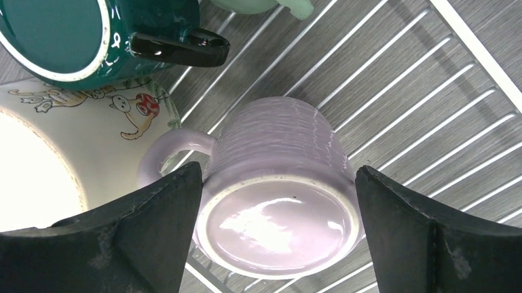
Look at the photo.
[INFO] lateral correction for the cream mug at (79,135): left
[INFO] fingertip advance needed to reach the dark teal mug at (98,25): 51 mm
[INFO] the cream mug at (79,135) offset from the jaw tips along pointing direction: 20 mm
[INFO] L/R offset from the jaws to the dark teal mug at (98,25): left by 88 mm
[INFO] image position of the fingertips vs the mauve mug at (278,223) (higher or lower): higher
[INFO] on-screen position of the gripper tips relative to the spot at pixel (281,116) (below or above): below
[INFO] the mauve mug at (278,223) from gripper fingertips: 26 mm
